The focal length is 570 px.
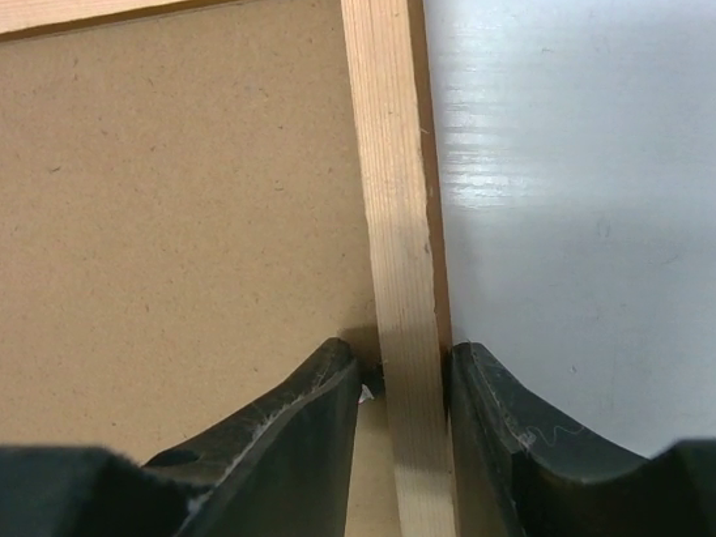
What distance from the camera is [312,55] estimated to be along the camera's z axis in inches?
5.57

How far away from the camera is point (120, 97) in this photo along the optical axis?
0.511 ft

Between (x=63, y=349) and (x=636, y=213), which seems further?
(x=63, y=349)

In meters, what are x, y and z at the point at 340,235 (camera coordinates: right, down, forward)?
(-0.004, -0.008, 0.150)

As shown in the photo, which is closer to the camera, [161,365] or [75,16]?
[75,16]

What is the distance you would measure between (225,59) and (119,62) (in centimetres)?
2.9

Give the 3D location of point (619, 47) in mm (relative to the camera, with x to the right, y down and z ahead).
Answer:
(60, -51, 125)

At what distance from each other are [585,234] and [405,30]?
2.52 inches

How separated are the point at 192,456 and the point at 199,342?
3.70 inches

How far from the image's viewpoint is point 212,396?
0.17 metres

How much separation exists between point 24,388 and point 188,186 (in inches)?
3.45

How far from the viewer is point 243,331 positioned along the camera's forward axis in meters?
0.16

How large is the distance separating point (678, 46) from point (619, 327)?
0.220ft

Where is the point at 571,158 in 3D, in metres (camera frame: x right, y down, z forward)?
(0.052, -0.026, 0.133)

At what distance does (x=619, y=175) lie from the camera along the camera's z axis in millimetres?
130

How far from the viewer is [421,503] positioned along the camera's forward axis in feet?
0.48

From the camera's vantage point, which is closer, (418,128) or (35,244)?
(418,128)

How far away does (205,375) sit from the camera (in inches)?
6.63

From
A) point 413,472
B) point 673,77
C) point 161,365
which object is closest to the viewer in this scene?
point 673,77

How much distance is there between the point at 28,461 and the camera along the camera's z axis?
0.114 ft

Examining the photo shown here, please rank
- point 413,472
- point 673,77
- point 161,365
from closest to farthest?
1. point 673,77
2. point 413,472
3. point 161,365

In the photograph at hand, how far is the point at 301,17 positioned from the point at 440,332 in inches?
3.31

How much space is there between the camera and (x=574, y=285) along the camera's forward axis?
0.453 ft
